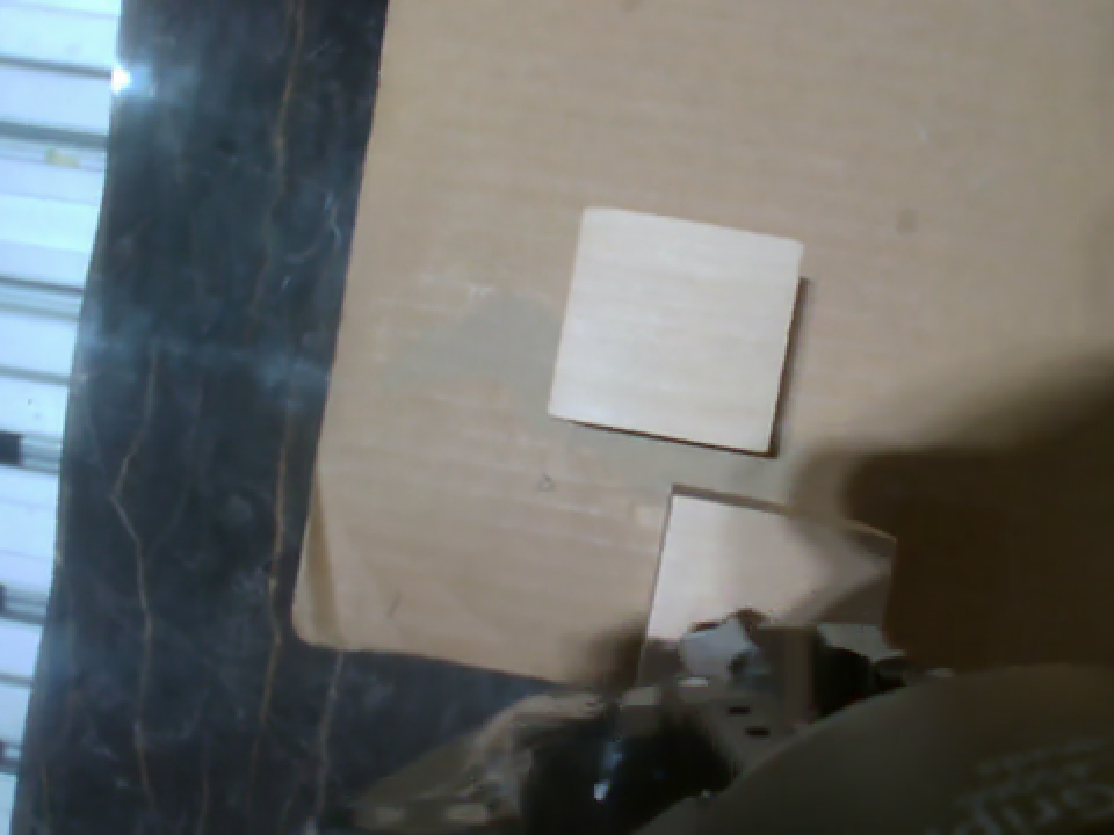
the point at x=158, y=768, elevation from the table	0.000 meters
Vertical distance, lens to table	0.291 meters
